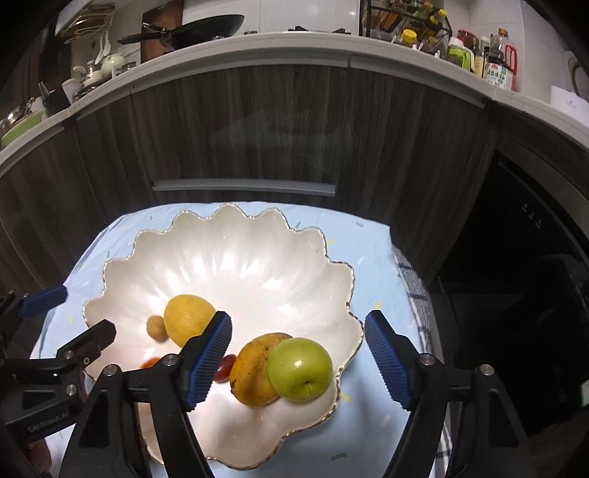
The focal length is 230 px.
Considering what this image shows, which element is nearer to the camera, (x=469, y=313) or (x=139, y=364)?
(x=139, y=364)

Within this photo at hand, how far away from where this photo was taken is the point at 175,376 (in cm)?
6.4

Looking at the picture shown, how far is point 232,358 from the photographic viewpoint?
0.608ft

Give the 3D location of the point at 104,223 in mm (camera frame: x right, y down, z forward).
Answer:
(-862, -136, 734)

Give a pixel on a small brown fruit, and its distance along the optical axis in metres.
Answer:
[157,328], 0.195 metres

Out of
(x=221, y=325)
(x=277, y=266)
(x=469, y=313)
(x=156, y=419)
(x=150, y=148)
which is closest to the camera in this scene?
(x=156, y=419)

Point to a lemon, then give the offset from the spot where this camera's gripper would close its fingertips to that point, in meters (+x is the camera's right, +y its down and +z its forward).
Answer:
(188, 318), offset (-0.097, 0.020, 0.047)

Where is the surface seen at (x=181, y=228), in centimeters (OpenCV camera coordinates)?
(-15.0, -3.2, 26.5)

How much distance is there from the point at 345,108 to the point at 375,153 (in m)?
0.132

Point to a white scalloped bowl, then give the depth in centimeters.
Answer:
[236,265], 28.0 centimeters

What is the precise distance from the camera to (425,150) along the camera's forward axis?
1.482ft

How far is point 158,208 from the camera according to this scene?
391 mm

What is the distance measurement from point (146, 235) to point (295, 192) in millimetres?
408

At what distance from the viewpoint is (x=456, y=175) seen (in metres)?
0.473

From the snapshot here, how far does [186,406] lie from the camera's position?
0.057 metres

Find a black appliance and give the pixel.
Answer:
[534, 257]

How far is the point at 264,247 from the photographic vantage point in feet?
0.890

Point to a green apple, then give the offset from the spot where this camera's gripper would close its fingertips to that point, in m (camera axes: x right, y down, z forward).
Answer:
[299, 368], offset (0.000, 0.038, 0.005)

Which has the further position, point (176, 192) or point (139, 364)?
point (176, 192)

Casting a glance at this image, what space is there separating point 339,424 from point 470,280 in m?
0.556

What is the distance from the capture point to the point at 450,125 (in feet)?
1.273

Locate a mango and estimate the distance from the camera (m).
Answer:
[254,370], 0.161 m

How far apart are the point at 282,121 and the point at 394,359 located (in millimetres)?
521
